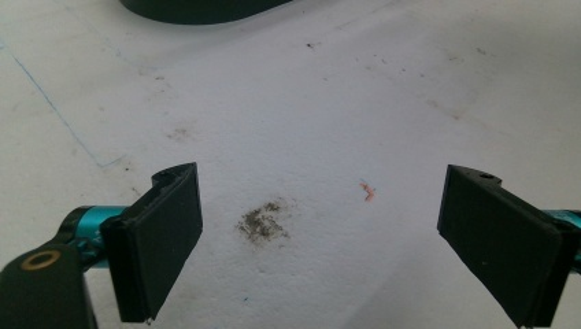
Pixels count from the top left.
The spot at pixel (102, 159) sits 155 millimeters from the camera.
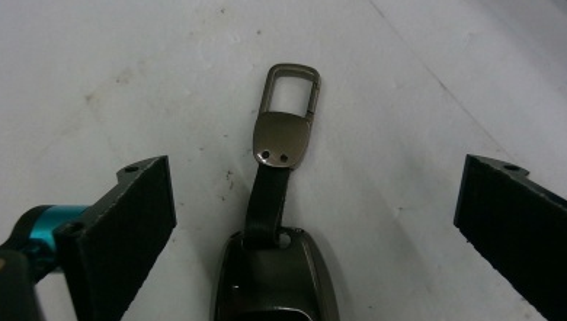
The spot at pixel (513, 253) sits 75 millimeters from the camera.
